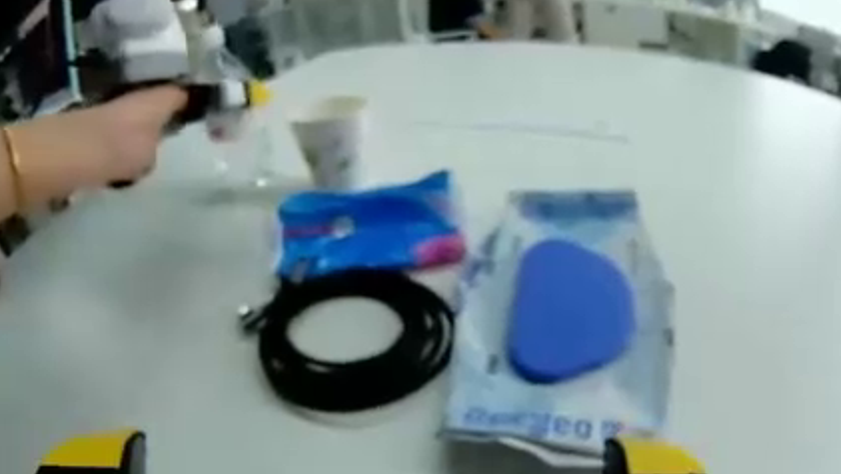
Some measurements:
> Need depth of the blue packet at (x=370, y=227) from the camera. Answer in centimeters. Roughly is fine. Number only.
31
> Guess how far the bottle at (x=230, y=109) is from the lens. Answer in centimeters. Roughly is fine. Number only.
33
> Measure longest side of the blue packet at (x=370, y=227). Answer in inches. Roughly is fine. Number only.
5
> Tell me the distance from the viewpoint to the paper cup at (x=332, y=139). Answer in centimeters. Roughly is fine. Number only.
34
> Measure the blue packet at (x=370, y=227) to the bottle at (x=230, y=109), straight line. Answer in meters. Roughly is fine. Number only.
0.16
